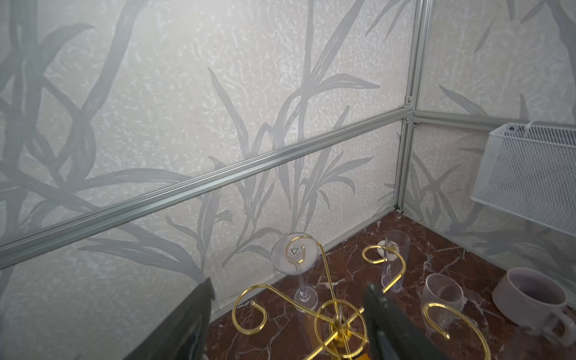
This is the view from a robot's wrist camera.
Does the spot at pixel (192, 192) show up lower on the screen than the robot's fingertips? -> No
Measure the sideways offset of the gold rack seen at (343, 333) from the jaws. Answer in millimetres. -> Right by 61mm
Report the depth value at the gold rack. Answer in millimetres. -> About 220mm
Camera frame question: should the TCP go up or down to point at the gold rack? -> Down
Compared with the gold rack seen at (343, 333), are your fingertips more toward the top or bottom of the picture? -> Top
